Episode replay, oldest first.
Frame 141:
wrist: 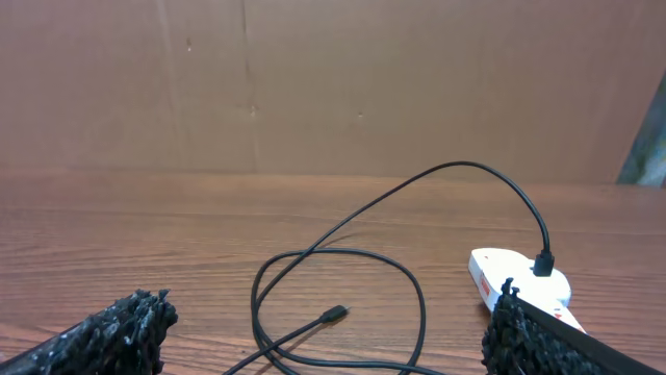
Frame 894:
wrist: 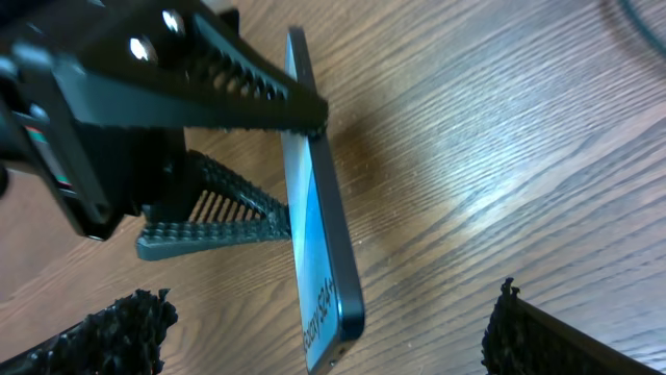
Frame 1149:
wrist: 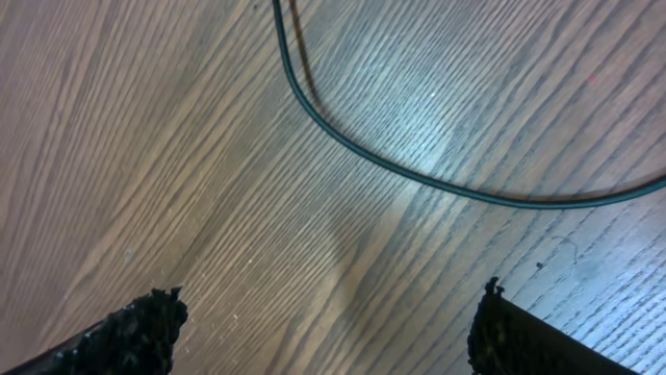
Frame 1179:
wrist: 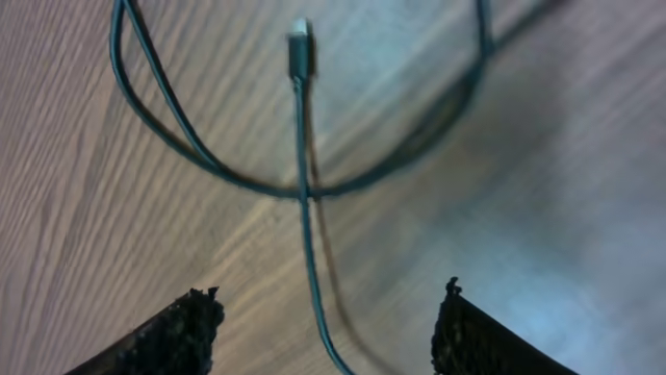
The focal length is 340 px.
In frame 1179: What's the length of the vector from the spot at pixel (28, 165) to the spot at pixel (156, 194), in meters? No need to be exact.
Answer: 0.11 m
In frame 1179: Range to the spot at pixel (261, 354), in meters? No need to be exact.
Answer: 0.23 m
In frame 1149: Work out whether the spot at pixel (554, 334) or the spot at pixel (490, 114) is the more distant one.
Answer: The spot at pixel (490, 114)
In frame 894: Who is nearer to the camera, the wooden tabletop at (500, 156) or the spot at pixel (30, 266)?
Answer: The wooden tabletop at (500, 156)
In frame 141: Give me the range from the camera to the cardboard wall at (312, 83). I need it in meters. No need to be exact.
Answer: 0.57 m
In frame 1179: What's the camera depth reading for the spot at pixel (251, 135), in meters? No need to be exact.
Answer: 0.19 m
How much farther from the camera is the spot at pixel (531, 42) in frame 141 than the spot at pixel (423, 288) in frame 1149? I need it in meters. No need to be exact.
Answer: 0.33 m
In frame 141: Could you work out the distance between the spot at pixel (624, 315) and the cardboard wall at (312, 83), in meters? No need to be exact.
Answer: 0.50 m
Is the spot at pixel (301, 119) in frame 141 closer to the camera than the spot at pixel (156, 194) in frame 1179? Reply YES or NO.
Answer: NO
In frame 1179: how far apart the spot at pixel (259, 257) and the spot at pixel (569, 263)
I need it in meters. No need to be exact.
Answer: 0.17 m
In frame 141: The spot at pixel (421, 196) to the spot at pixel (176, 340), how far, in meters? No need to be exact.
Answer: 0.41 m
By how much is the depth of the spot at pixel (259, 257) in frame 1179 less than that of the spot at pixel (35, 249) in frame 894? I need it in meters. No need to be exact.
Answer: 0.31 m
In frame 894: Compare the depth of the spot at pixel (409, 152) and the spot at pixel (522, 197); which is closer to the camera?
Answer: The spot at pixel (522, 197)
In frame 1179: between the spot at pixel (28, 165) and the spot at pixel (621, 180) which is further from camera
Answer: The spot at pixel (28, 165)
